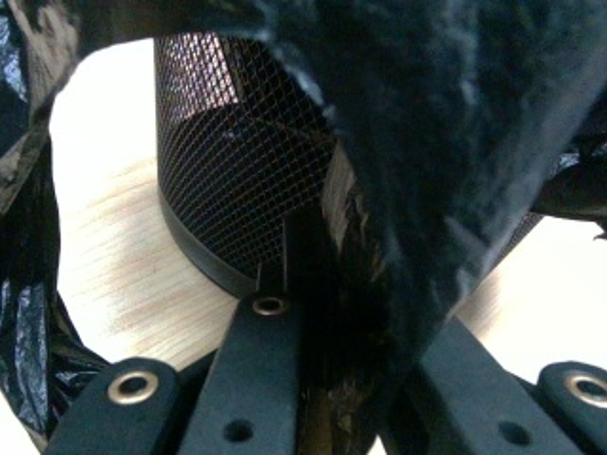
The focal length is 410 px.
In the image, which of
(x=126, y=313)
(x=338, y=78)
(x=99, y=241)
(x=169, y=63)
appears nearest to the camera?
(x=338, y=78)

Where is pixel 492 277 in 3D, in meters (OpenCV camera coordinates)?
(0.106, 0.028, 0.238)

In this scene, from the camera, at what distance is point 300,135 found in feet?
0.406

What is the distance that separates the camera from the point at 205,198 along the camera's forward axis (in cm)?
16.0

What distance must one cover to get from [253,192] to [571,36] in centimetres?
11.4

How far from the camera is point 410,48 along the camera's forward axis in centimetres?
3.8

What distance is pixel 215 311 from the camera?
174 millimetres

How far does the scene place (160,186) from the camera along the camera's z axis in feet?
0.626

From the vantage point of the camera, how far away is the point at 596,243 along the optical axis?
0.969ft

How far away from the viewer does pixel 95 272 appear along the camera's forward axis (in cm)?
17.3

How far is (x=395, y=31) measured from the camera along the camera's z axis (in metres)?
0.037

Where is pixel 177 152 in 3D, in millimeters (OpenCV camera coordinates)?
(-50, -30, 161)

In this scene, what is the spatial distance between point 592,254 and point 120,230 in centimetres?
29.4

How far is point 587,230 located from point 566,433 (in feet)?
0.992

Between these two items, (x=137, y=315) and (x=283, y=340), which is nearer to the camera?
(x=283, y=340)

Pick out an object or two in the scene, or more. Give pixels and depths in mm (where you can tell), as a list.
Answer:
- wooden table (131, 275): 176 mm
- black wire-mesh waste bin (245, 181)

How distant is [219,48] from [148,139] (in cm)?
15.4

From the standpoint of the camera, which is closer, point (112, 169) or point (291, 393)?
point (291, 393)
